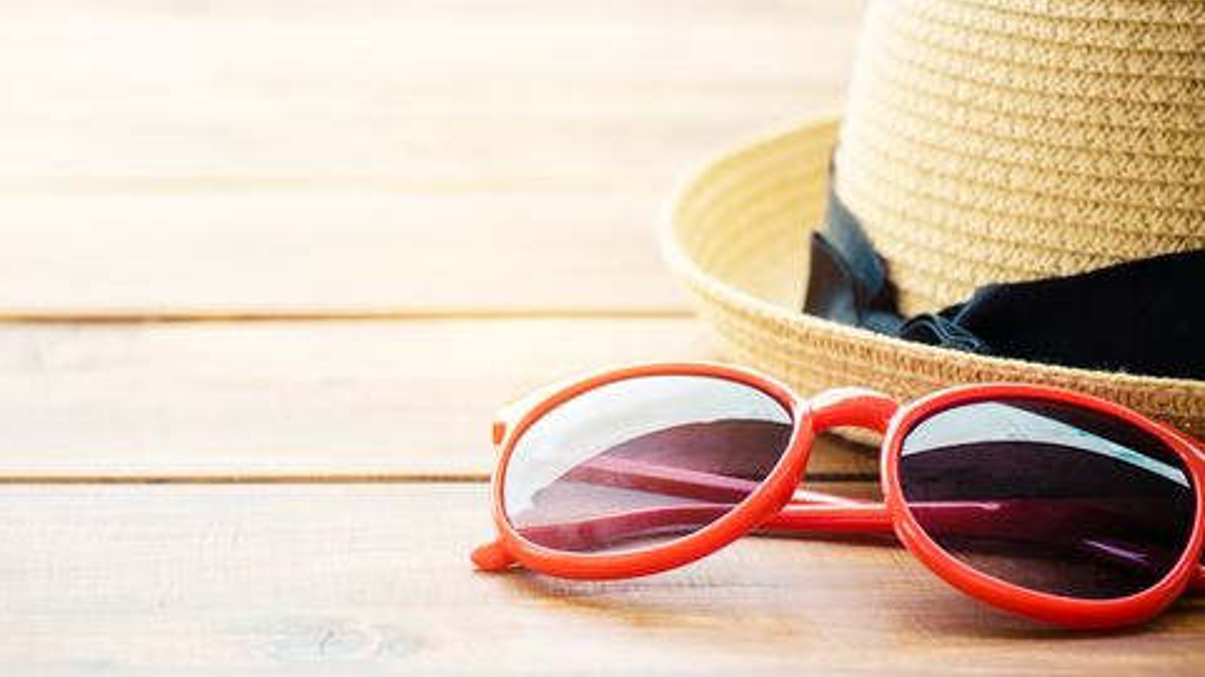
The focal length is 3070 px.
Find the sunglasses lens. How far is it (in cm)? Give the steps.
Location: (1048, 497)
Edges: (903, 460), (1188, 532)
Size in pixels = √((1188 - 903)² + (532 - 460)²) = 294 px
Actual size ≈ 5.3 cm
Depth = focal length × actual size / size in pixels = 3070 × 5.3 / 294 = 55.3 cm
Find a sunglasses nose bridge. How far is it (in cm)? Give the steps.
Location: (853, 409)
Edges: (812, 409), (895, 409)
Size in pixels = 895 - 812 = 83 px
Actual size ≈ 1.5 cm
Depth = focal length × actual size / size in pixels = 3070 × 1.5 / 83 = 55.5 cm
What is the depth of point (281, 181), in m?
0.790
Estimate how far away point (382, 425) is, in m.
0.628
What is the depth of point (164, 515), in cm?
58.5
